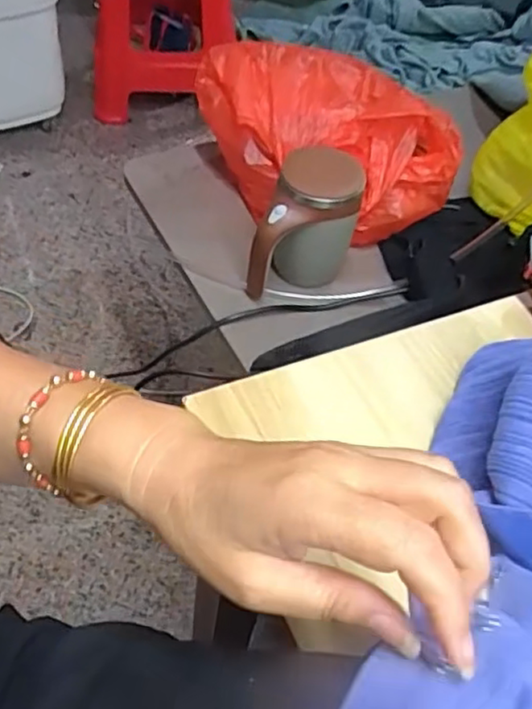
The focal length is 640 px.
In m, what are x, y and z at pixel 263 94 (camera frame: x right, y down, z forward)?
(-0.004, -0.327, 0.822)

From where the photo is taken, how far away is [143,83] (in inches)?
70.05

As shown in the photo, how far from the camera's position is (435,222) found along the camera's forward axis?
0.824 m

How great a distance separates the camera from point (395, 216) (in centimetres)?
78.9

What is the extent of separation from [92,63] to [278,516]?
77.55 inches

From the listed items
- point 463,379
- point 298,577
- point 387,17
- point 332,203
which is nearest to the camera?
point 298,577

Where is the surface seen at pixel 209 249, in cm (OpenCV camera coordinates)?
(-6.9, -12.7, 78.2)

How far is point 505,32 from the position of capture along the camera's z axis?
7.495 ft

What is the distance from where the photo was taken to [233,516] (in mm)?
232

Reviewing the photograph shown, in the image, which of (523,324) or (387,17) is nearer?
(523,324)

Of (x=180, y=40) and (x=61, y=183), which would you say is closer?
(x=61, y=183)

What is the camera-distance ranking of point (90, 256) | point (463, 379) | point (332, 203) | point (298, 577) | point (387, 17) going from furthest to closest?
point (387, 17) > point (90, 256) > point (332, 203) > point (463, 379) > point (298, 577)

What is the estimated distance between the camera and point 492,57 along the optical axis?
2.284 metres

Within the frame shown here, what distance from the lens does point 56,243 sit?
5.014 feet

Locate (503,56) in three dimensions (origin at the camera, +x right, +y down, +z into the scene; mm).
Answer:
(815, -1024, 2282)

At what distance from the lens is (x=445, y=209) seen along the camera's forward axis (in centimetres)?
84.0

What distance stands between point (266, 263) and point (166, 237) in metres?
0.164

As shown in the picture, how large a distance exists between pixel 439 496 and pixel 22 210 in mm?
1552

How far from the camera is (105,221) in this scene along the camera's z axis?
5.121 ft

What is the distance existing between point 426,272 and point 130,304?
0.862 m

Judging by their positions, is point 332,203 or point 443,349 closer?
point 443,349

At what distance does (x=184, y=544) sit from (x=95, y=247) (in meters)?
1.379

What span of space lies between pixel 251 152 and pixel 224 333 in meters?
0.246
